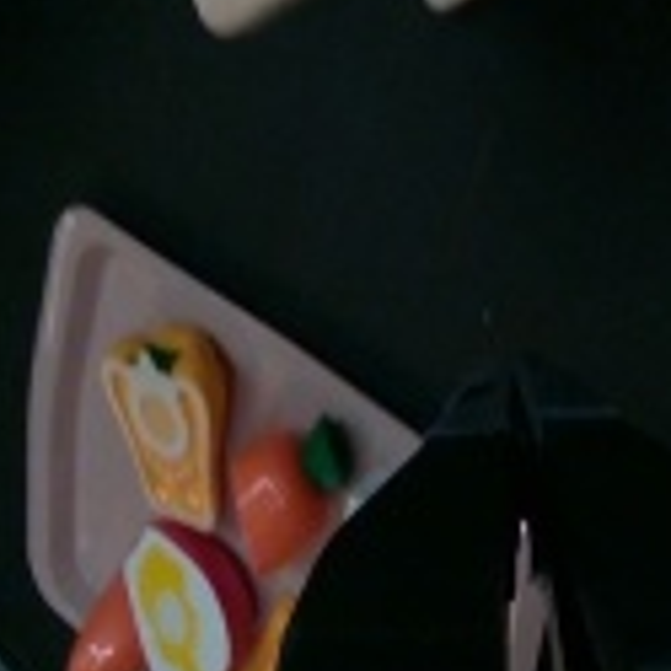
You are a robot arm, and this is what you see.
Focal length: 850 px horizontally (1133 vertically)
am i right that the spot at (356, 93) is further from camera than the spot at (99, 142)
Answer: No
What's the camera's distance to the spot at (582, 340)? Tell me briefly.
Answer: Somewhere near 253mm.
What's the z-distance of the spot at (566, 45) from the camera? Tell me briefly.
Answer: The camera is 242mm from the spot at (566, 45).
